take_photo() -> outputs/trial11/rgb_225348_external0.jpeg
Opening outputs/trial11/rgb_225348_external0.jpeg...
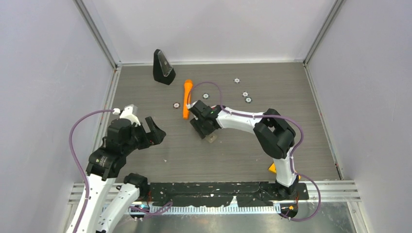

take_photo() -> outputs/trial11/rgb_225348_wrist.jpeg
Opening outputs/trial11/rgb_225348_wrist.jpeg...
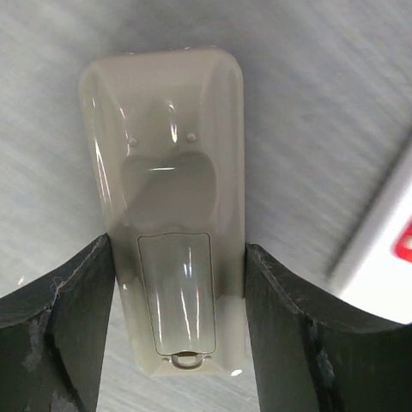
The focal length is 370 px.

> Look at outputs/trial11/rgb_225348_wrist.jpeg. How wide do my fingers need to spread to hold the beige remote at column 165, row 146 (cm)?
4.9 cm
